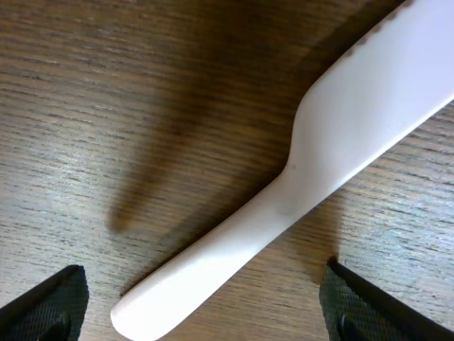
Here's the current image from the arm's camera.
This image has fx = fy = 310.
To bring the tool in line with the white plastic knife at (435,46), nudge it right.
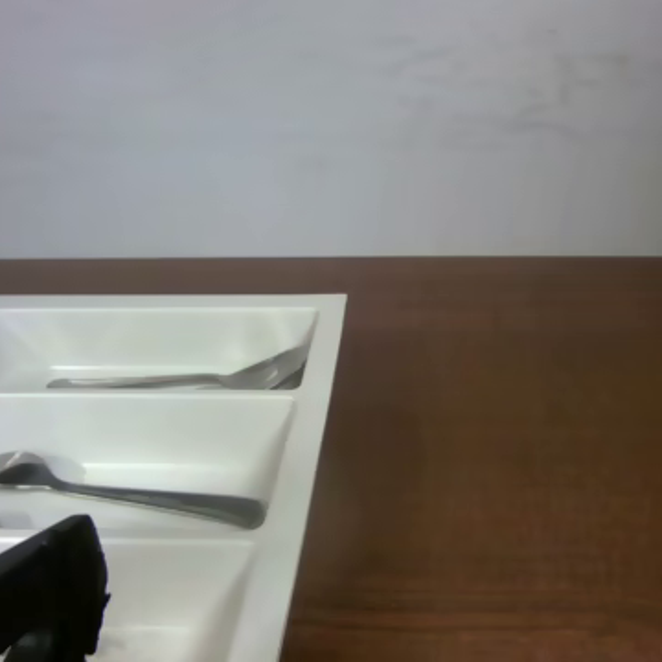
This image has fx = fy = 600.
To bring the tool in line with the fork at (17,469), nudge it left.
